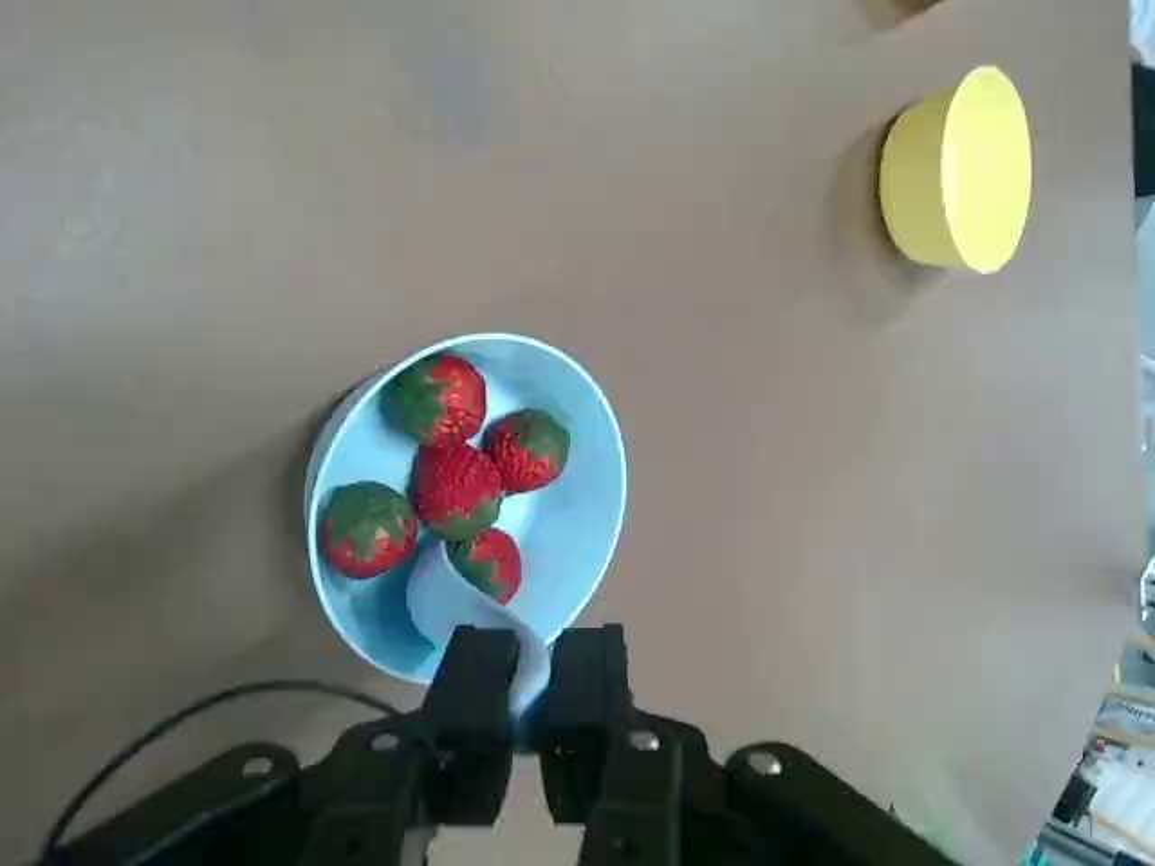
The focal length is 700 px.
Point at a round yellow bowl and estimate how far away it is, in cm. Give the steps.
Position in the image: (935, 190)
Endpoints: (955, 87), (955, 266)
Size in pixels = 266 - 87 = 179 px
True size ≈ 9.8 cm
Distance from the camera = focal length · true size / size in pixels = 700 · 9.8 / 179 = 38.3 cm
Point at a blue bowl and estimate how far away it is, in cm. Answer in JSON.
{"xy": [563, 524], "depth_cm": 27.9}
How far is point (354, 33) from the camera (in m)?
0.235
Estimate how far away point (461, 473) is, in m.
0.238
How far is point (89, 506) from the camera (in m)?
0.205
